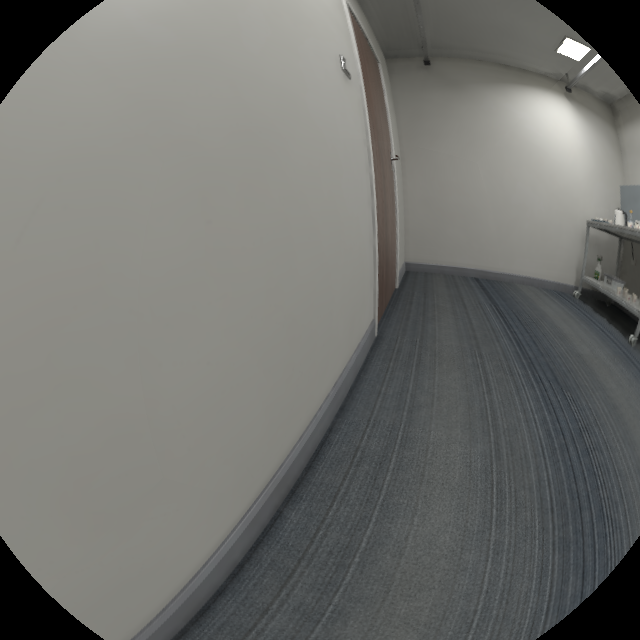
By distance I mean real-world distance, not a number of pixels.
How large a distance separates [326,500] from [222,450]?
1.048 feet

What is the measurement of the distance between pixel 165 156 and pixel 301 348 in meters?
0.40

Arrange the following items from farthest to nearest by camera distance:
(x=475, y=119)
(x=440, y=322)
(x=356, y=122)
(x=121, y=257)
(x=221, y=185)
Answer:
(x=475, y=119)
(x=440, y=322)
(x=356, y=122)
(x=221, y=185)
(x=121, y=257)

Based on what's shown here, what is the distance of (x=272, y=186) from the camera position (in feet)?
1.04

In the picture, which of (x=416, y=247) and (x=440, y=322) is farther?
(x=416, y=247)

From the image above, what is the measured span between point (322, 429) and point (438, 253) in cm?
221.5

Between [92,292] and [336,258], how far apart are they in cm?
53.5

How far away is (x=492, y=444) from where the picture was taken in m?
0.48

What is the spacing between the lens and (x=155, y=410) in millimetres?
188

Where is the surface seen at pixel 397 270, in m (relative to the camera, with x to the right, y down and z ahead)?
(0.619, -0.395, 1.758)

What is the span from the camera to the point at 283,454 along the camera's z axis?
446mm

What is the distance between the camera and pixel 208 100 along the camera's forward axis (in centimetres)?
16.9

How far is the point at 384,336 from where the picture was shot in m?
1.13

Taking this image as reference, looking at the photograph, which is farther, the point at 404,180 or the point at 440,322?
the point at 404,180

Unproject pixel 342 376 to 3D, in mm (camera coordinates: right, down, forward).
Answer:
(72, 180, 722)

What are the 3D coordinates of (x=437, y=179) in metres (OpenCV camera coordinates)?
(1.177, -1.407, 1.825)

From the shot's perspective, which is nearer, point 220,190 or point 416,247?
point 220,190

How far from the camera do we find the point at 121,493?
130 millimetres

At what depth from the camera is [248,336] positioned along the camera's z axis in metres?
0.32

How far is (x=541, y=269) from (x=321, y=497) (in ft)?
9.24

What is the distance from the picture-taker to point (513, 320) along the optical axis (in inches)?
44.57

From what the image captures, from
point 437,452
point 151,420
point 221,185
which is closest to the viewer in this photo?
point 151,420

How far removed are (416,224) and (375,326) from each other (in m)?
1.63
